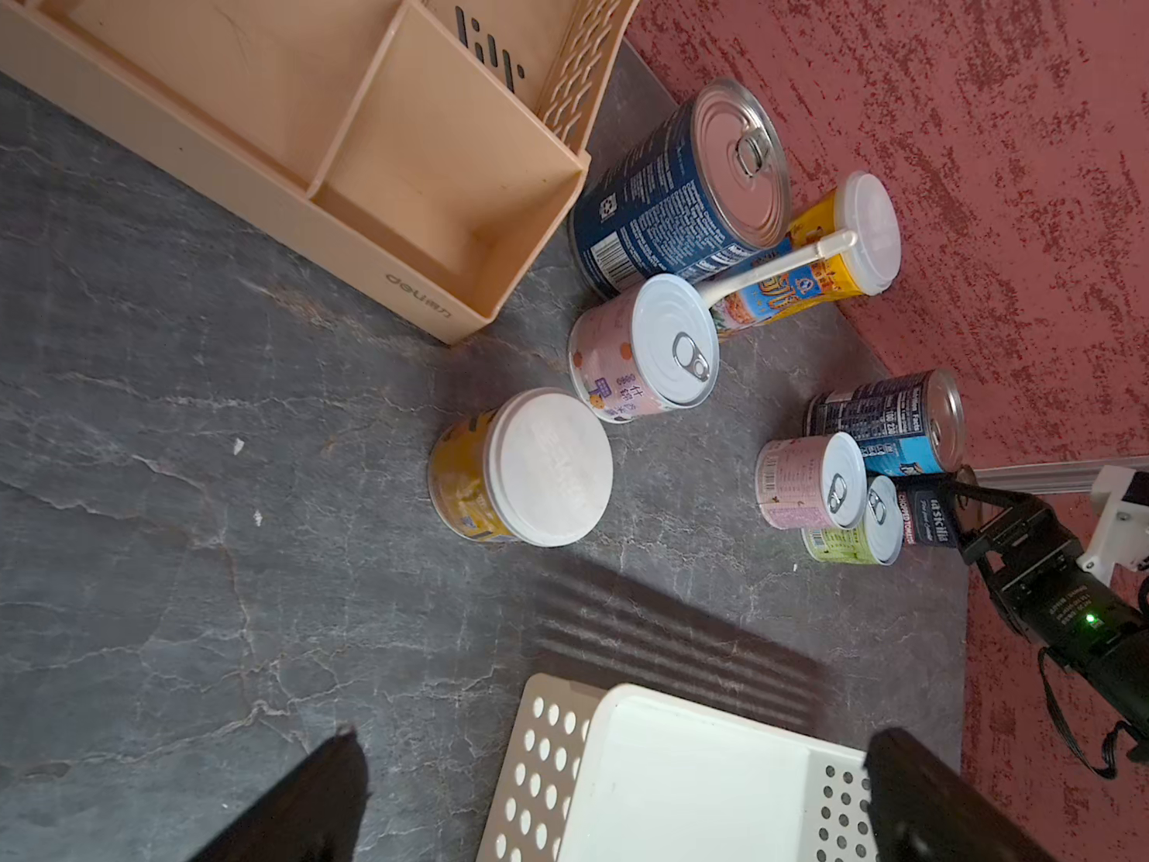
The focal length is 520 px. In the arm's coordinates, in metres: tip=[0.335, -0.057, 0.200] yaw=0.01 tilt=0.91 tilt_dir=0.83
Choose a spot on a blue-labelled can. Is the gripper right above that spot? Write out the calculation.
Blue-labelled can: at (686, 208)
Where the gripper would land: (341, 630)
Gap right in the image ≈ 0.131 m
Gap up in the image ≈ 0.202 m
Image right, in the arm's axes = (cos(yaw), sin(yaw)) = (cos(0.01), sin(0.01)) = (1.000, 0.010)
Image up, in the arm's axes = (-sin(yaw), cos(yaw)) = (-0.010, 1.000)
Move = gap right · image right + gap up · image up = 0.131 · (1.000, 0.010) + 0.202 · (-0.010, 1.000) = (0.129, 0.203) m
Target = tip + move = (0.335, -0.057) + (0.129, 0.203) = (0.464, 0.146) m
Distance to move = √(0.129² + 0.203²) = 0.241 m
Lined up (within 0.02 m)? 0.241 ≥ 0.02, so no
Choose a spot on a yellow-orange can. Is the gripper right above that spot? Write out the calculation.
Yellow-orange can: at (521, 463)
Where the gripper would land: (341, 630)
Gap right in the image ≈ 0.047 m
Gap up in the image ≈ 0.068 m
Image right, in the arm's axes = (cos(yaw), sin(yaw)) = (cos(0.01), sin(0.01)) = (1.000, 0.010)
Image up, in the arm's axes = (-sin(yaw), cos(yaw)) = (-0.010, 1.000)
Move = gap right · image right + gap up · image up = 0.047 · (1.000, 0.010) + 0.068 · (-0.010, 1.000) = (0.046, 0.068) m
Target = tip + move = (0.335, -0.057) + (0.046, 0.068) = (0.381, 0.011) m
Distance to move = √(0.046² + 0.068²) = 0.082 m
Lined up (within 0.02 m)? 0.082 ≥ 0.02, so no
